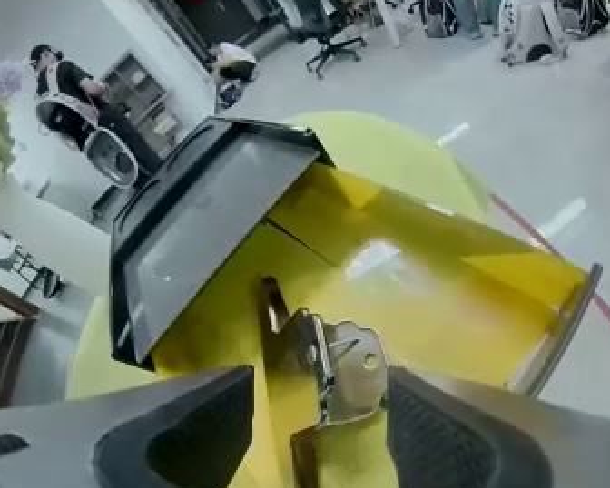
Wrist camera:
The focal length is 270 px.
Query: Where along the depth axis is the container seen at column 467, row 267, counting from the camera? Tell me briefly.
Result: Maybe 151 mm.
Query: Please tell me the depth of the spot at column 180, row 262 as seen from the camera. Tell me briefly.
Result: 205 mm from the camera.
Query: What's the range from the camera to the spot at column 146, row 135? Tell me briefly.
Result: It's roughly 2523 mm from the lens.
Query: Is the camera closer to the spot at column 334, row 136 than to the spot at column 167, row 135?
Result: Yes.
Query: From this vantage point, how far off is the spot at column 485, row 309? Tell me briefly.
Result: Somewhere near 134 mm.
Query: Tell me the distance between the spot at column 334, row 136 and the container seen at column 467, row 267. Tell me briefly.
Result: Roughly 217 mm.
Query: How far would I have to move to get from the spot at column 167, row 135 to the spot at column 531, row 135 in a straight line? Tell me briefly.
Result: That's roughly 3065 mm.
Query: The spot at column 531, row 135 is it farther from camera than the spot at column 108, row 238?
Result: Yes.
